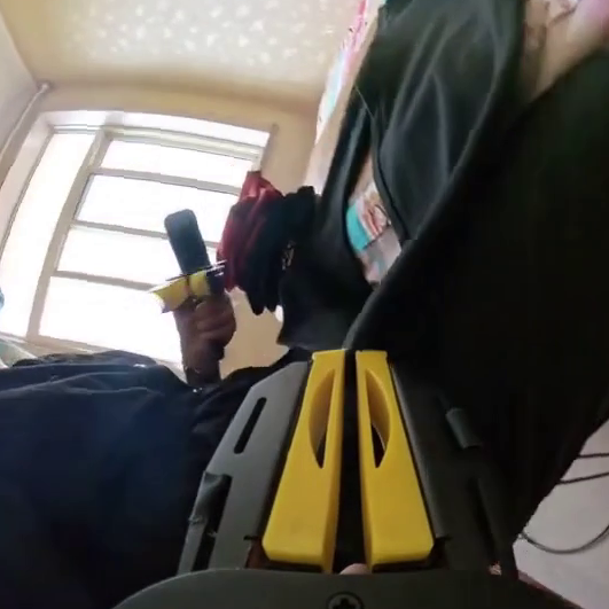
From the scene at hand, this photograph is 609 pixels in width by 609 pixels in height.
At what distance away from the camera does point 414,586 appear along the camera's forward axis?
0.124ft

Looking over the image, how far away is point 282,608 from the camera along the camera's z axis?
0.037 metres

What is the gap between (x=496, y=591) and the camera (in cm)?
3.3

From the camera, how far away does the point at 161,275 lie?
2171mm

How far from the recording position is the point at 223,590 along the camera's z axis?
0.132 ft
